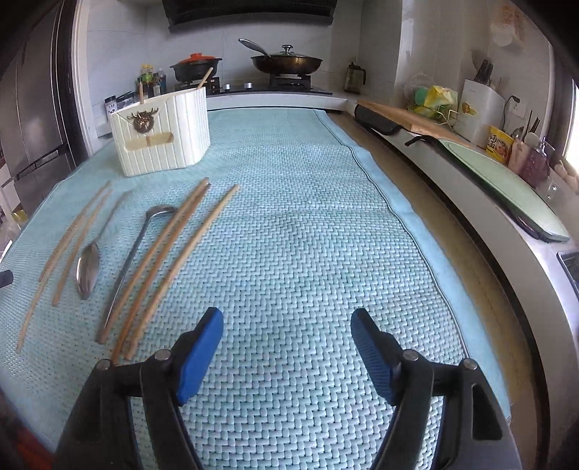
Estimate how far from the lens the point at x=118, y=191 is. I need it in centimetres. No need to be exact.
28 cm

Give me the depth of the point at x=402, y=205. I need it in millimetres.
265 mm

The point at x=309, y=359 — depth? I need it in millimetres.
132 mm

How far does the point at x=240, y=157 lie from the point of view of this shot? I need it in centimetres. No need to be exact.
34 cm

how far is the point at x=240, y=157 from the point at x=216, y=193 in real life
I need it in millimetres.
120 mm

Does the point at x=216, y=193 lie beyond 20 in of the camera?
Nope

